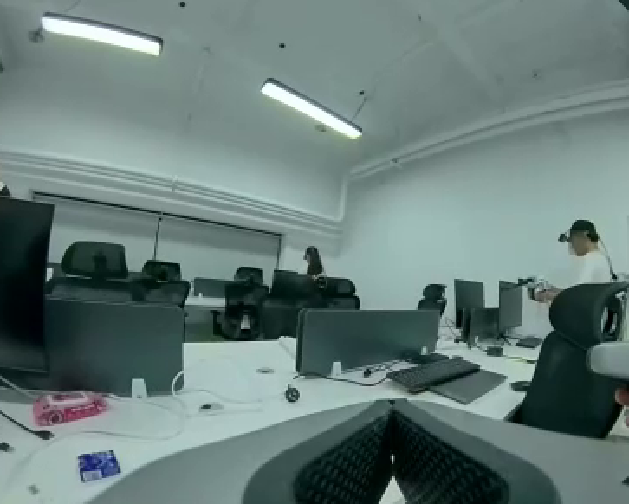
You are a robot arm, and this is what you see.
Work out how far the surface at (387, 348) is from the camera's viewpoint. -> It's 1.065 meters away.
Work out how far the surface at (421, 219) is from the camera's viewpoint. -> It's 3.094 meters away.
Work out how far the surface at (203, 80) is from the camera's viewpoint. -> It's 2.943 meters away.
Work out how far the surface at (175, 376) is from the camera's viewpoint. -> It's 0.692 meters away.
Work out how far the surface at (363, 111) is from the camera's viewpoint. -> It's 3.283 meters away.
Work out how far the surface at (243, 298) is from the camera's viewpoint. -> It's 3.140 meters away.
